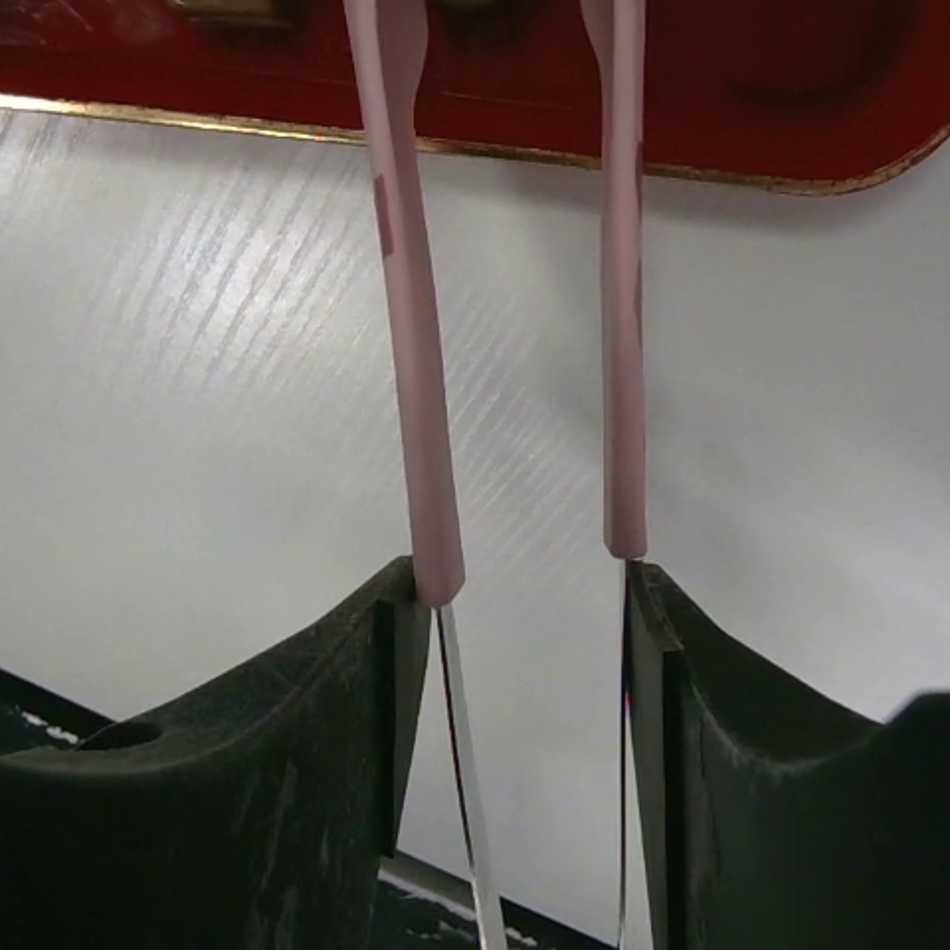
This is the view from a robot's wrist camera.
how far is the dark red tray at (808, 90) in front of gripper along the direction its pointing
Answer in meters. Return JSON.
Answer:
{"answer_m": 0.085}
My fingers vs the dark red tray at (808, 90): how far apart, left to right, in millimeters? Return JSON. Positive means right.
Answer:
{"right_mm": 55}
